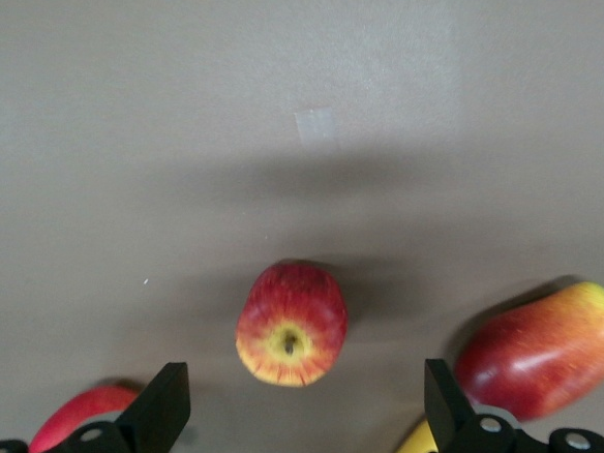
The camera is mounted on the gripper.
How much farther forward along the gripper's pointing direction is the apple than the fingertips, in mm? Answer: 63 mm.
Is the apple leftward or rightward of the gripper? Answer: Left.
